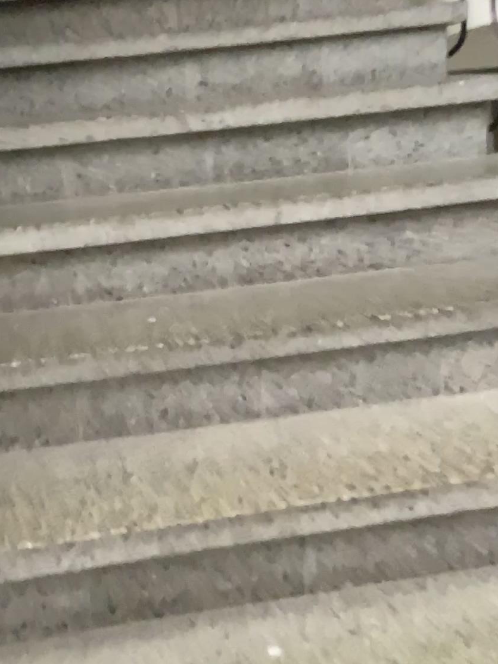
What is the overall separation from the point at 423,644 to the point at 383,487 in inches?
8.4

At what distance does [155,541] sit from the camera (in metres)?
1.27

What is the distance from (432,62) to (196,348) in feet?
3.73

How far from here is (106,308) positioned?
173 cm

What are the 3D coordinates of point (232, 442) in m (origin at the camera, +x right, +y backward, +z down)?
(-0.03, -1.51, 0.18)

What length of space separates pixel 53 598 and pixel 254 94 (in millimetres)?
1298

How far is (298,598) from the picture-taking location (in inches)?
52.8

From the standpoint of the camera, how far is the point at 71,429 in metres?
1.55

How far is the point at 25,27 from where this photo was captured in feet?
7.89

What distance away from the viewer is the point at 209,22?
2.32 m

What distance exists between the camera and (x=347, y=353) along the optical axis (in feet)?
5.18

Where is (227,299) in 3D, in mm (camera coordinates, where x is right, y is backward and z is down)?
(-38, -1677, -56)

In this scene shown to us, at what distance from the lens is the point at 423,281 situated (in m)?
1.71

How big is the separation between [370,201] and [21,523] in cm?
89

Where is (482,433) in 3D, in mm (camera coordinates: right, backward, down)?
(355, -1471, 156)

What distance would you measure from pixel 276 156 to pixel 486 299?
62cm

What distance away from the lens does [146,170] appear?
203cm
